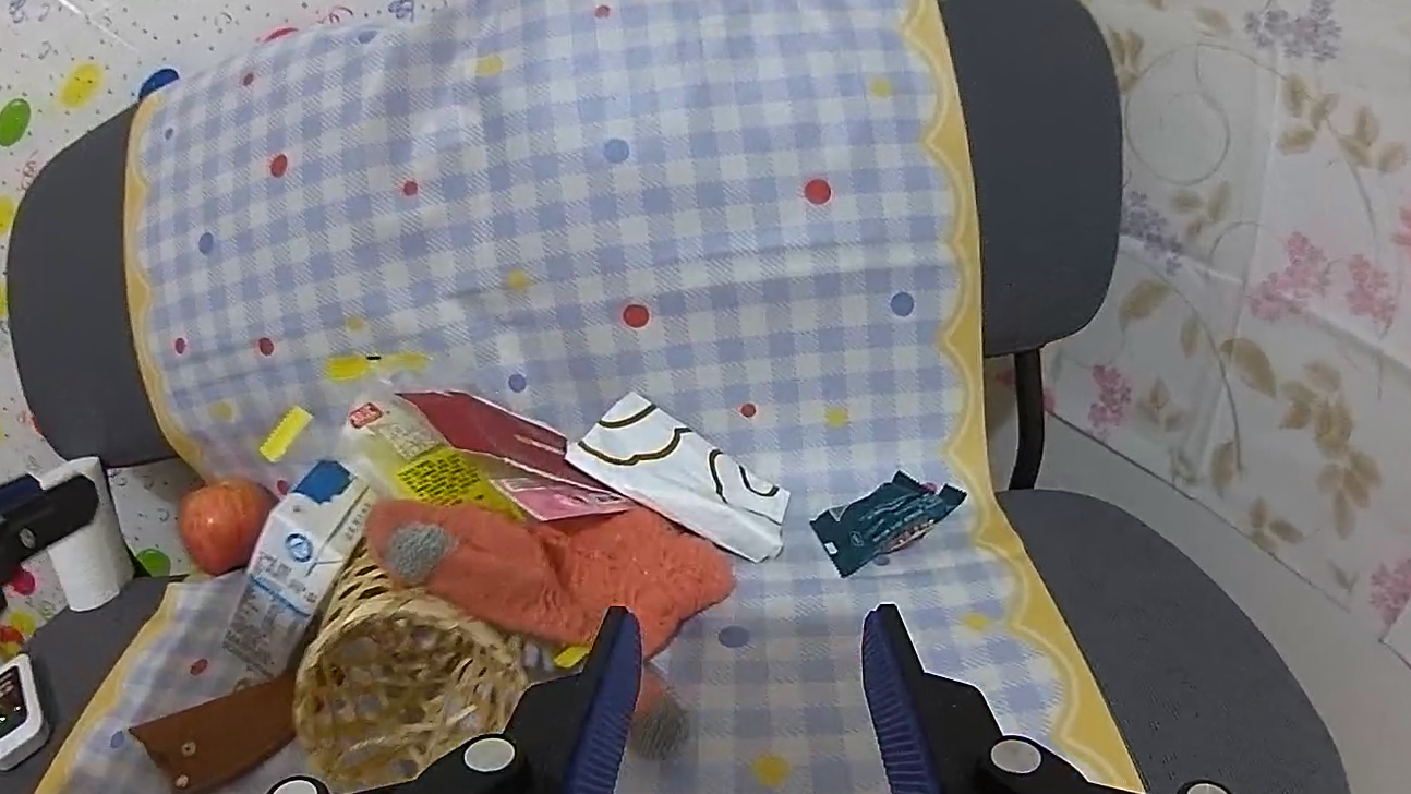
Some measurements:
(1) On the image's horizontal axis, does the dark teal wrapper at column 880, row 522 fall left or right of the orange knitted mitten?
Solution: Right
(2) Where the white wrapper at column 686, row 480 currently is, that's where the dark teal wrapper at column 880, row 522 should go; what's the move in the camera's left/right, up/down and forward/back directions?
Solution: Left: 10.8 cm, then up: 2.4 cm, then forward: 0.9 cm
